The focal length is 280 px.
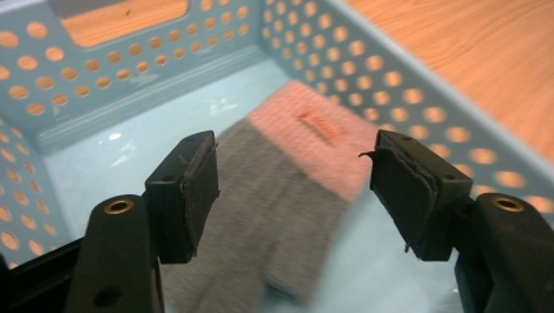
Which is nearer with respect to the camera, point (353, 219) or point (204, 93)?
point (353, 219)

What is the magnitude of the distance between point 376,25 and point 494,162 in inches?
8.66

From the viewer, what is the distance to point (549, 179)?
118 millimetres

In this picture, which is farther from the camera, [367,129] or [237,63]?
[237,63]

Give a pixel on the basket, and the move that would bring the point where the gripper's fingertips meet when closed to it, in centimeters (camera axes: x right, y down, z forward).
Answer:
[84, 84], offset (-14.2, -5.6, 8.0)

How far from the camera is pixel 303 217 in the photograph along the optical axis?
0.172m

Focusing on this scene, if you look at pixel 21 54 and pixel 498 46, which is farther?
pixel 498 46

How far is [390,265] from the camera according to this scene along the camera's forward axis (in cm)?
17.3

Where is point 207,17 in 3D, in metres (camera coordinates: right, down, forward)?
(-0.052, -0.104, 0.212)

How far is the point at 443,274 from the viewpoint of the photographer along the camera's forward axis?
0.173m

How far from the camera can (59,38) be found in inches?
6.56

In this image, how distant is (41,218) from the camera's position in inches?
5.85

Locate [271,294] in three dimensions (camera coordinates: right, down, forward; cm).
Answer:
(-0.3, 8.0, 16.2)

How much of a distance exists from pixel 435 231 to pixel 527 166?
0.081m

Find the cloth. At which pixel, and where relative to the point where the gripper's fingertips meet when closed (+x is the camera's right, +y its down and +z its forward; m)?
(288,196), offset (-0.003, 0.019, 0.066)

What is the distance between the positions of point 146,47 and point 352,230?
7.49 inches

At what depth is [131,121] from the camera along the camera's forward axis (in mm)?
211

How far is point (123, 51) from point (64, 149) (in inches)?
3.15

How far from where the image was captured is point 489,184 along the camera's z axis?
0.459ft
